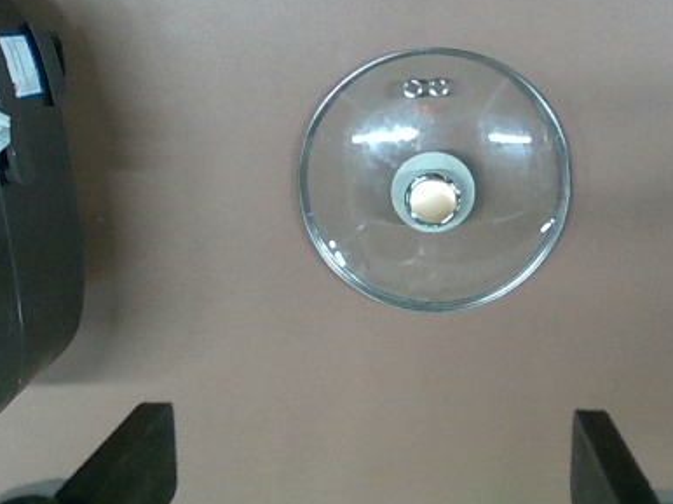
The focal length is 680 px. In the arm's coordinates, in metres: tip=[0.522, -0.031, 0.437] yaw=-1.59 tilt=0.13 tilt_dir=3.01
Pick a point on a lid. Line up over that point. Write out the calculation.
Lid: at (436, 161)
Spot straight below the gripper: (411, 160)
Error right in the picture ≈ 0.020 m
Error up in the picture ≈ -0.001 m
Picture right, in the arm's axes = (cos(yaw), sin(yaw)) = (cos(-1.59), sin(-1.59)) = (-0.019, -1.000)
Picture up, in the arm's axes = (-sin(yaw), cos(yaw)) = (1.000, -0.019)
Move = error right × picture right + error up × picture up = 0.020 × (-0.019, -1.000) + (-0.001) × (1.000, -0.019) = (-0.001, -0.020) m
Goal = tip + move = (0.522, -0.031) + (-0.001, -0.020) = (0.521, -0.051) m
Length of the move = √((-0.001)² + (-0.020)²) = 0.02002 m
Lined up already (within 0.02 m)? 0.02002 ≥ 0.02, so no
